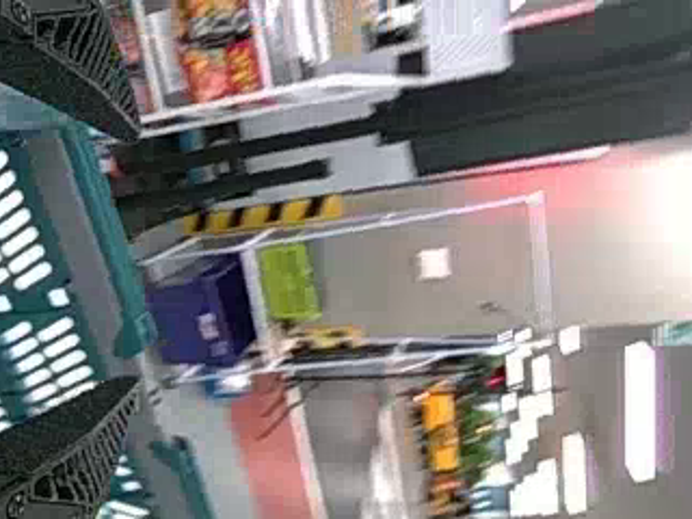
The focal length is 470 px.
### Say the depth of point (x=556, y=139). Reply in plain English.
1.23 m, roughly.

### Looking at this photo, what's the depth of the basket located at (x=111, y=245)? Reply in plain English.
The depth is 0.31 m.

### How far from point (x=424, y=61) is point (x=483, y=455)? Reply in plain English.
Best guess: 3.44 m.

